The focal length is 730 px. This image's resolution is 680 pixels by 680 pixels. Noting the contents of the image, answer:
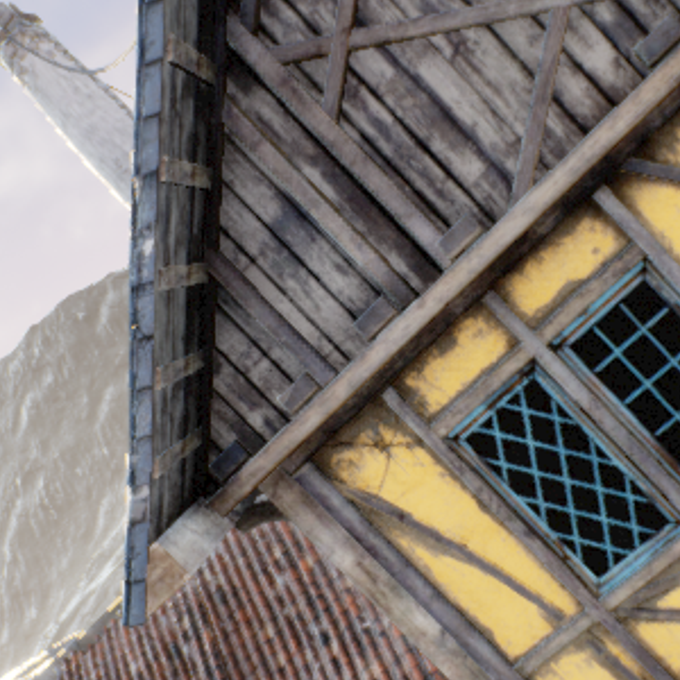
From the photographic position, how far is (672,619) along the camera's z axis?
4.01m

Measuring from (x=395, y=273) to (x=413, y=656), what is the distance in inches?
210

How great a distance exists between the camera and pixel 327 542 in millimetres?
4360

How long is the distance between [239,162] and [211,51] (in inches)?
21.3

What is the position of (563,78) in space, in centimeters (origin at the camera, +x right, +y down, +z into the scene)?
(109, -126, 352)

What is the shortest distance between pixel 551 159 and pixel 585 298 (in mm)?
768

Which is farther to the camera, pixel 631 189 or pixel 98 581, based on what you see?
pixel 98 581

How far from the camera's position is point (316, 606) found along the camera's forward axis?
873 cm

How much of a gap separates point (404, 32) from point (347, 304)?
1357 mm

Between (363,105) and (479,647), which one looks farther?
(479,647)

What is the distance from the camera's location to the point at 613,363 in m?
3.90

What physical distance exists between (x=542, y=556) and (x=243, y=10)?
10.9 ft

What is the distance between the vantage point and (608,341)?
3.89m

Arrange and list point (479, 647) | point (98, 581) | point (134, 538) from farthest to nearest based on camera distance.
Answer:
point (98, 581) → point (479, 647) → point (134, 538)

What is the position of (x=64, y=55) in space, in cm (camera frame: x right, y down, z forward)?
(-341, -353, 955)

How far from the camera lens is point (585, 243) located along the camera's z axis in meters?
3.84

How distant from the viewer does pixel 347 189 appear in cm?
378

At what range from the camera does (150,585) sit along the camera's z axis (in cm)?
357

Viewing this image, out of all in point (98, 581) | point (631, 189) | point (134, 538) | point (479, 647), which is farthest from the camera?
point (98, 581)

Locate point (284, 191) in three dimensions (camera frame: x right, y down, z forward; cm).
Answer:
(-28, -76, 384)

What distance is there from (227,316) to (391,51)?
1.59 m

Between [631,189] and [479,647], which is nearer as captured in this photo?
[631,189]

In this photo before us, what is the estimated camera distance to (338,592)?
8598mm
